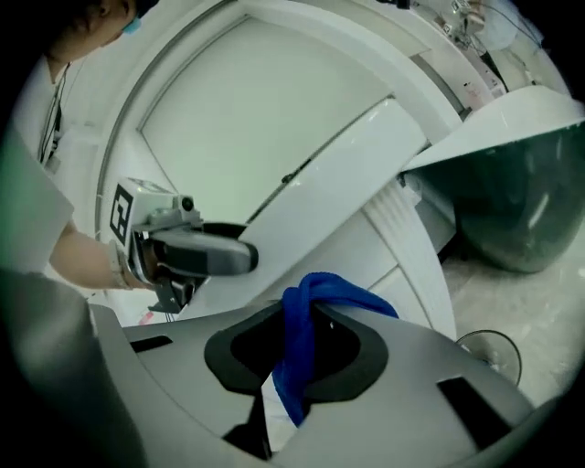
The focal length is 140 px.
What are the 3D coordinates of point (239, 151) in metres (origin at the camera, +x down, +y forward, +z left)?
(-0.469, 0.697, 0.323)

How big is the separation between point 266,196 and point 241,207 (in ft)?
0.53

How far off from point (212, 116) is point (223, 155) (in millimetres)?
313

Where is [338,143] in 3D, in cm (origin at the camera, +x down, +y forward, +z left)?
(-7.1, 9.5, -3.4)

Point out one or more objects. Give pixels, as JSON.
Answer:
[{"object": "crumpled bright blue cloth", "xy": [306, 314]}]

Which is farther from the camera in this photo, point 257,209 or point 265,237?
point 257,209

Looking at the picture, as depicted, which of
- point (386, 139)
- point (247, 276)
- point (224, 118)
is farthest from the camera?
point (224, 118)

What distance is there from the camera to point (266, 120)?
2.118ft

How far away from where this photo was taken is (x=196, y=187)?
2.508 ft

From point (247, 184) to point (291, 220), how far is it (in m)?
0.73

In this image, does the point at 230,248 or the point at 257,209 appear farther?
the point at 257,209

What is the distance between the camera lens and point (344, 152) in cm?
9.7

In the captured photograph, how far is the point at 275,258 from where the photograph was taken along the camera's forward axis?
122 millimetres

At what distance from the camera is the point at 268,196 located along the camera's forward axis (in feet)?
2.43

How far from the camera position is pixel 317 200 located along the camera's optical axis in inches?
4.24

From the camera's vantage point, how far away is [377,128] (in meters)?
0.09

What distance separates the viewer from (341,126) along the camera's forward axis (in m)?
0.62

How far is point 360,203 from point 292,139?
73.9cm
